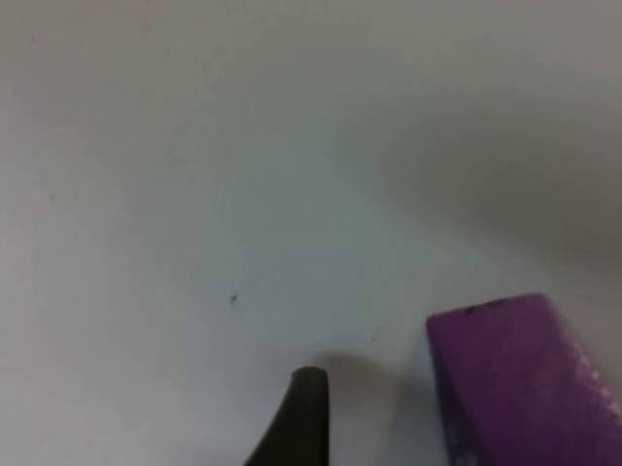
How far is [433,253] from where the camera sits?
134mm

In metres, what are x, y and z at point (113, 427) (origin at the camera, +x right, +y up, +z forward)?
(-0.041, -0.037, 0.125)

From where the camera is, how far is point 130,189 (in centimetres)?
12.3

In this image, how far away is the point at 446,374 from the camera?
125mm

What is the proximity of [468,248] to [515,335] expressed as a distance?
0.86 inches

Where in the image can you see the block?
(524, 384)

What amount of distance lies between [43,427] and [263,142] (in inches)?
2.93

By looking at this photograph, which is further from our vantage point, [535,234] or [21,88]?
[535,234]

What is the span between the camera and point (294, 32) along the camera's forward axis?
126 millimetres

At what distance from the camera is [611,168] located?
14.1cm

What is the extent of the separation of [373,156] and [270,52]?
3.1 cm

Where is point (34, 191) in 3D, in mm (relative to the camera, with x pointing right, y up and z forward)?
(-55, 12, 120)

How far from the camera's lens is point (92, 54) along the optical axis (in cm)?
11.9

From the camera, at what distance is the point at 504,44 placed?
134 mm

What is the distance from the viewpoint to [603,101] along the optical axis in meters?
0.139
